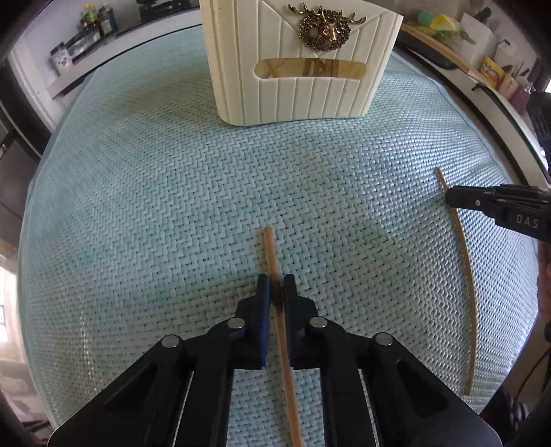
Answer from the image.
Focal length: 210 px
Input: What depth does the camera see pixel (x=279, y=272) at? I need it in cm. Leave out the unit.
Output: 12.9
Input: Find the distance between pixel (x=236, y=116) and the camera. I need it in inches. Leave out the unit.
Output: 6.5
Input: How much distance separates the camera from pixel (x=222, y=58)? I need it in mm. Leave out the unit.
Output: 113
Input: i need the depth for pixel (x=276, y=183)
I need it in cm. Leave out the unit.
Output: 15.5
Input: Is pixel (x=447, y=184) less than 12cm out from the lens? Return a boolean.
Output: False
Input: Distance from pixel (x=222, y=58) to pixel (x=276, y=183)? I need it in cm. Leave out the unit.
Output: 10.5
